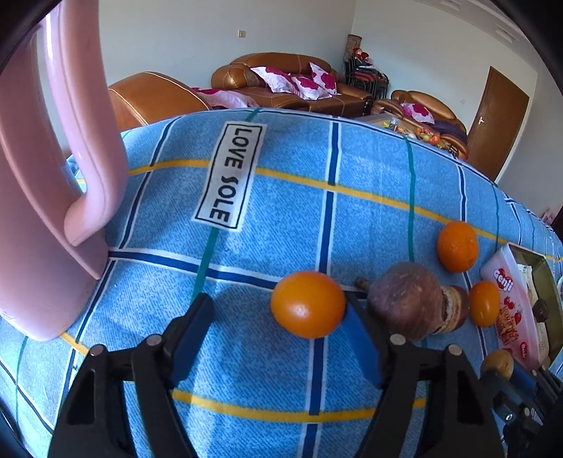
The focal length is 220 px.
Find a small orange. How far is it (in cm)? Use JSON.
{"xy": [308, 302], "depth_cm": 9.8}
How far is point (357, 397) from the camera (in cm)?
9.0
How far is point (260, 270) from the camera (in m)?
0.14
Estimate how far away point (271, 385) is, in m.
0.09
